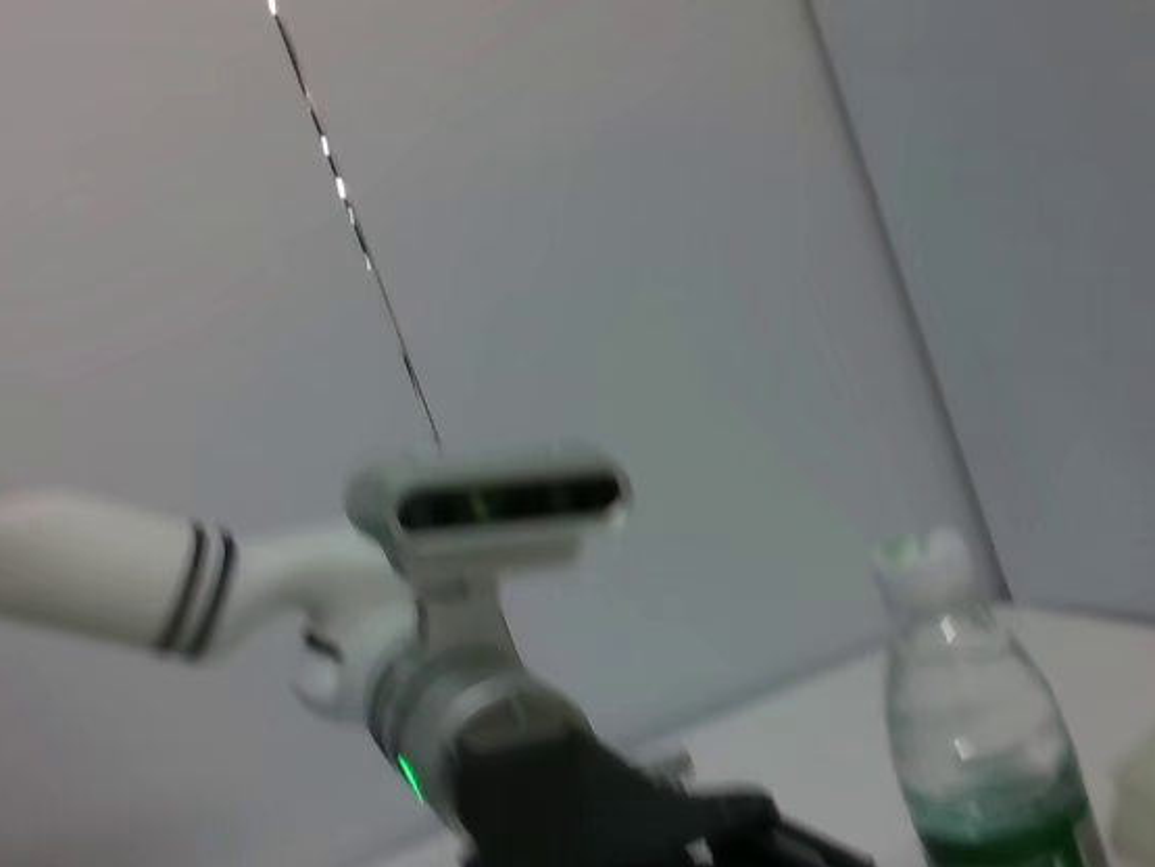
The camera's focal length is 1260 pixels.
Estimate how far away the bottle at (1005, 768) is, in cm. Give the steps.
True size ≈ 5.9 cm
Edge pixels: (904, 802), (1073, 746)
Size in the image = √((1073 - 904)² + (802 - 746)²) = 178 px
Depth = focal length · true size / size in the image = 1260 · 5.9 / 178 = 41.8 cm
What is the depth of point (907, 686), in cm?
43.2
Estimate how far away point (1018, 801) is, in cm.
41.5
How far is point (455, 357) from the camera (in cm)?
86.8
